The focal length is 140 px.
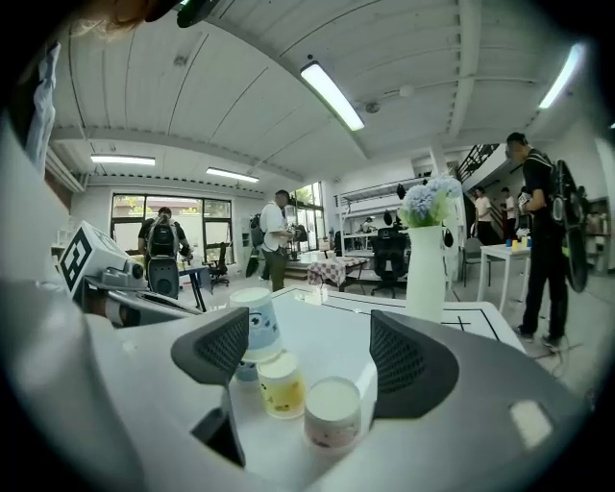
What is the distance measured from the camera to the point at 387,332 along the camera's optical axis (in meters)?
0.07

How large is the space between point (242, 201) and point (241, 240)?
4.557 ft

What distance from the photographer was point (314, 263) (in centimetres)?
215.4

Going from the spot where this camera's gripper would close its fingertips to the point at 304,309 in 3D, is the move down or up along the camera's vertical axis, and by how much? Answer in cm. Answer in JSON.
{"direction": "down", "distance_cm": 18.3}

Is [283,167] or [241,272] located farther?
[241,272]

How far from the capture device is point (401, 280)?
203.2 centimetres

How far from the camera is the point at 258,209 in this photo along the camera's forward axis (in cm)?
516.9

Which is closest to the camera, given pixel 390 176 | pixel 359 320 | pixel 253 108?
pixel 359 320

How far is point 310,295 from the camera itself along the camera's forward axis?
578 mm

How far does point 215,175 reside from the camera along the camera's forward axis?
328.7 cm

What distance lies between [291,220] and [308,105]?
4700 millimetres

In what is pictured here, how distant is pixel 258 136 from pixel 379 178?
6.39m

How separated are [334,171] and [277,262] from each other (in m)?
2.87

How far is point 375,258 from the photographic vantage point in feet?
6.87

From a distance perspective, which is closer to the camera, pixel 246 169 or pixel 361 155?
pixel 361 155

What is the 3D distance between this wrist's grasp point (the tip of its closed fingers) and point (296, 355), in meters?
0.23

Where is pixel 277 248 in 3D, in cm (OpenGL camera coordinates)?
(-41.7, -12.3, -193.7)

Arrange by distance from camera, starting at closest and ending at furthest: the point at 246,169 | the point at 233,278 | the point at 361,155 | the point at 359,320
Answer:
1. the point at 359,320
2. the point at 361,155
3. the point at 246,169
4. the point at 233,278

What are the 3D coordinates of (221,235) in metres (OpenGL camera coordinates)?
(-2.843, 0.110, -4.367)

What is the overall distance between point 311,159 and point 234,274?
396.3 centimetres

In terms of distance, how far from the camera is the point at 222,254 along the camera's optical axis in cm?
343.4

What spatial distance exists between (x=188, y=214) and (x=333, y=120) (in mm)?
4404

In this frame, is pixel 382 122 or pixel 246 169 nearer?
pixel 382 122

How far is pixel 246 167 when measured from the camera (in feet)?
10.48

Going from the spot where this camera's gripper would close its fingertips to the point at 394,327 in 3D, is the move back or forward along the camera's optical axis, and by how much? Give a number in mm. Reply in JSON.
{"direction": "back", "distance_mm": 43}

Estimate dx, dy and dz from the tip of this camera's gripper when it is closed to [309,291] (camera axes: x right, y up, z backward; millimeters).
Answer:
(15, -180, -517)

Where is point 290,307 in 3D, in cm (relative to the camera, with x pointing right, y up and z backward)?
(-6.0, -24.0, -47.6)
